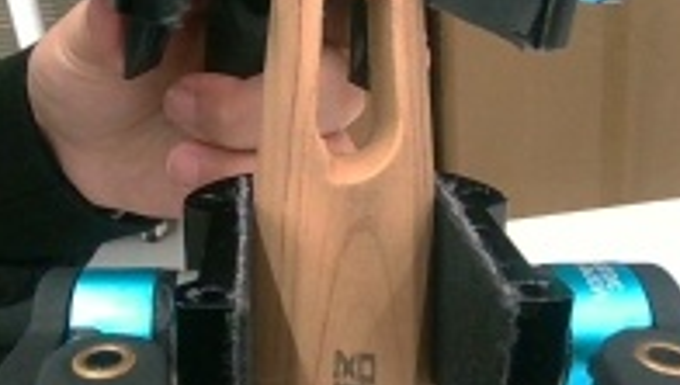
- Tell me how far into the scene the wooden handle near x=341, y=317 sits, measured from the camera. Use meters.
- Approximately 0.090 meters.
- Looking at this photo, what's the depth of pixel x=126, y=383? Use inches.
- Approximately 2.5 inches.
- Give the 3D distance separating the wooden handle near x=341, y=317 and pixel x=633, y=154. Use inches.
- Approximately 79.7 inches.
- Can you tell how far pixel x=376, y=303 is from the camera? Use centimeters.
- Approximately 9.2 centimeters.
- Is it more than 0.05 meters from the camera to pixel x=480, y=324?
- Yes.
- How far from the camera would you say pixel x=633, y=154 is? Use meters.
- Approximately 1.976 meters.
